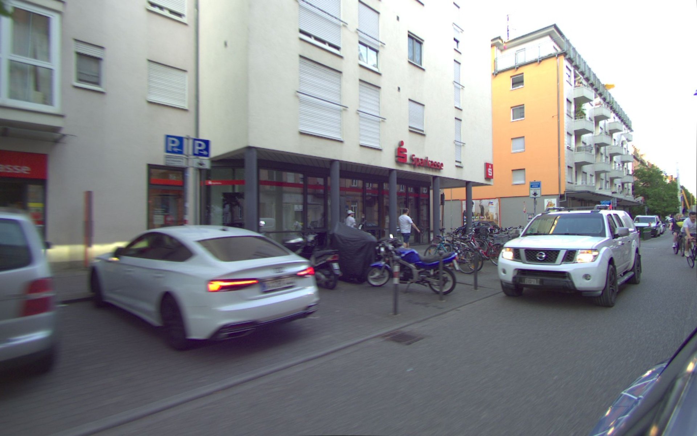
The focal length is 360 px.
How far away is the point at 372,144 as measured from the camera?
13.0 metres

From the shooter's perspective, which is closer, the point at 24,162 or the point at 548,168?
the point at 24,162

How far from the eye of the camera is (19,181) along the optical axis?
30.3 ft

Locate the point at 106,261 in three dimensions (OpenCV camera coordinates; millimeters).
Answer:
(-3839, 736, 5833)

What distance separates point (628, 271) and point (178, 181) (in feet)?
41.8

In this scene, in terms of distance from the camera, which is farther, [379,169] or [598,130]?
[598,130]

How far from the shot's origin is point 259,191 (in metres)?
11.7

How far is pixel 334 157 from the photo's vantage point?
11771mm

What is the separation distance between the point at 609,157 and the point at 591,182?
48.9ft

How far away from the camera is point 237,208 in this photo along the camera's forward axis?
472 inches

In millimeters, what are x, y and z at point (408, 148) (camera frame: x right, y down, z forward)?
(2619, -2553, 14641)

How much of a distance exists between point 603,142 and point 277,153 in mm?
40176

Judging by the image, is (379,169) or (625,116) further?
(625,116)

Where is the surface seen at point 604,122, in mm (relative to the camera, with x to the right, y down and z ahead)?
(28711, -9630, 39651)

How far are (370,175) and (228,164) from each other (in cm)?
623

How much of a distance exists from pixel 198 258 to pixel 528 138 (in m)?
33.0

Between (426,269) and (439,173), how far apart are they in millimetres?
9424

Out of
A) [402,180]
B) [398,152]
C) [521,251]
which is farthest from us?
[402,180]

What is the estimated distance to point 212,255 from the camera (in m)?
4.30

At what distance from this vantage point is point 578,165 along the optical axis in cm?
3323

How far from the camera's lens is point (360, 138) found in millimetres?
12787

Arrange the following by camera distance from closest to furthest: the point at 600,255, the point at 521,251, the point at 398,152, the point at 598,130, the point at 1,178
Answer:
the point at 600,255 < the point at 521,251 < the point at 1,178 < the point at 398,152 < the point at 598,130

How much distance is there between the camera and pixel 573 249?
20.7ft
